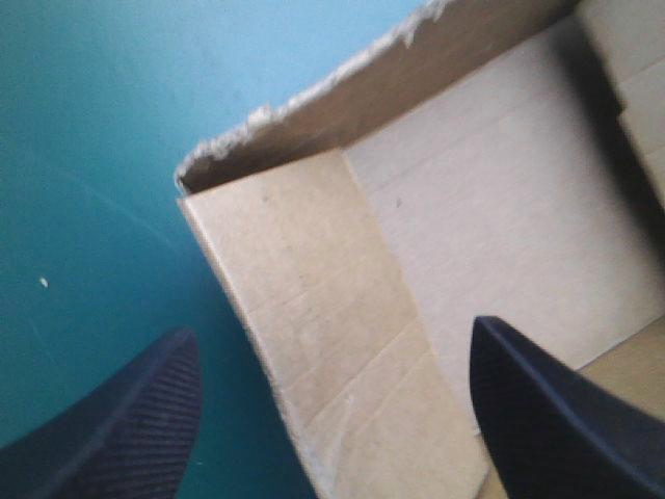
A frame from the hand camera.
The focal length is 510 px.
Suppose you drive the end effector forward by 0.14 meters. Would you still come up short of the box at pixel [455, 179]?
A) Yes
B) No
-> A) Yes
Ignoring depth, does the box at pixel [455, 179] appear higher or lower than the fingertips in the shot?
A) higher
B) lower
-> A) higher
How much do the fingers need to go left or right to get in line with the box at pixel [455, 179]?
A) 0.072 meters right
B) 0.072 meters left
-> A) 0.072 meters right
